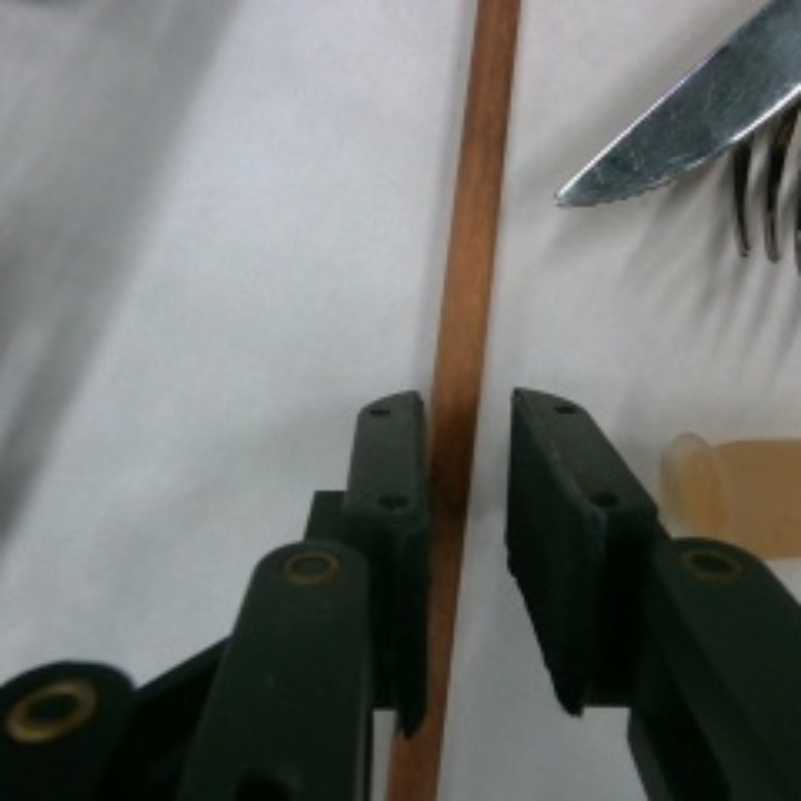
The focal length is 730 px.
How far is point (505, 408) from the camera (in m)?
0.117
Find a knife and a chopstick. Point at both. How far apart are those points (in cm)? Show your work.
Knife: at (792, 41), depth ≈ 11.0 cm
Chopstick: at (462, 325), depth ≈ 11.6 cm
Gap across the image ≈ 6.6 cm
Depth gap = 11.6 − 11.0 = 0.6 cm
Straight-line distance = √(gap across the image² + depth gap²) = √(6.6² + 0.6²) = 6.6 cm
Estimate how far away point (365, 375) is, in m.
0.116
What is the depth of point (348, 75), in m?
0.116
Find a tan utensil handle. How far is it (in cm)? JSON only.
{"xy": [789, 495], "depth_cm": 10.3}
